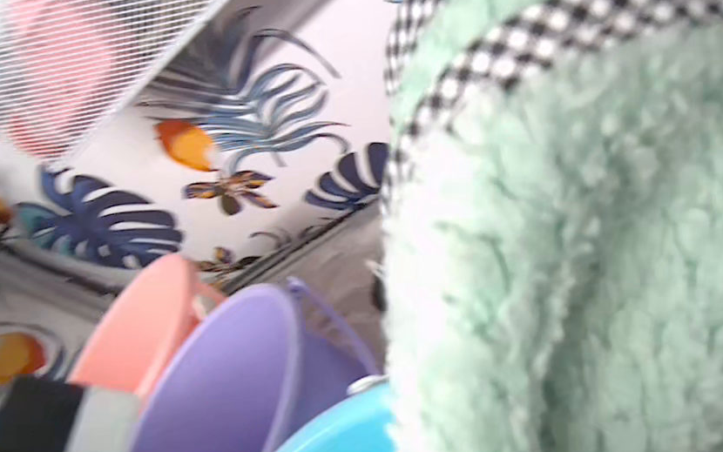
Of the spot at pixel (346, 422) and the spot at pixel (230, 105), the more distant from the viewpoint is the spot at pixel (230, 105).
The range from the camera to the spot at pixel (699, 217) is 3 inches.
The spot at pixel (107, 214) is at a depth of 36 inches.
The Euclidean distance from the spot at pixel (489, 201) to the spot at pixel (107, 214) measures 37 inches.
